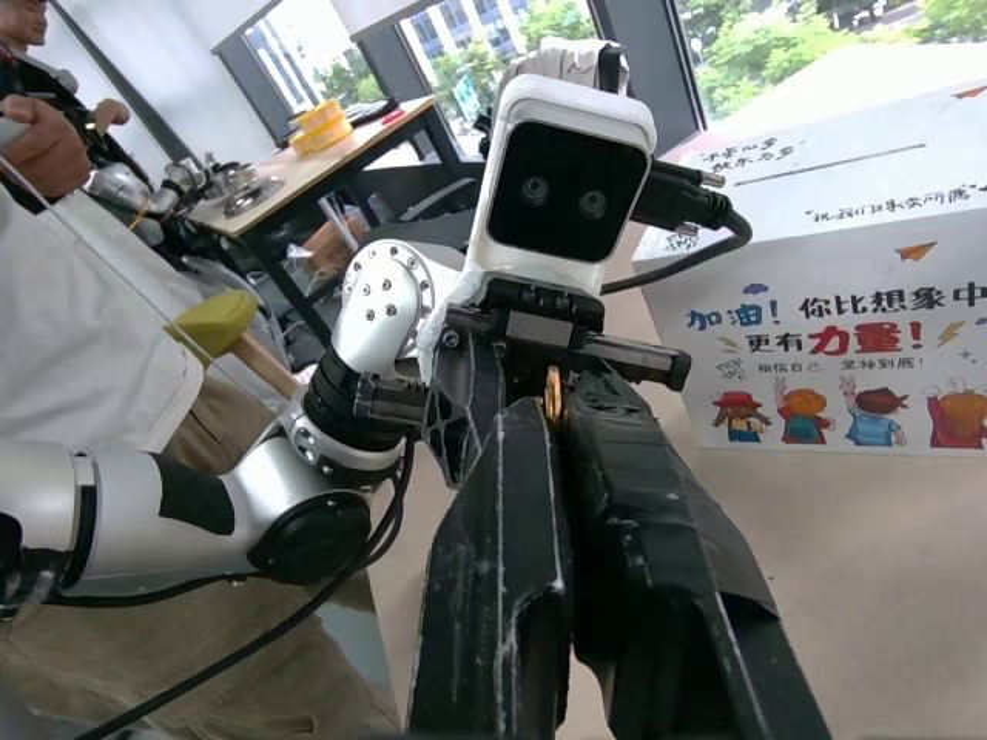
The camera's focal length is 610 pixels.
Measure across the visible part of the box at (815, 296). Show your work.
True size ~ 17.5 cm
Opposite edges: (815, 124), (815, 450)
Apparent size = 450 - 124 = 326 px
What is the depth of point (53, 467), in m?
0.252
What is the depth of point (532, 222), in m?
0.176
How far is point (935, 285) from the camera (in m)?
0.247
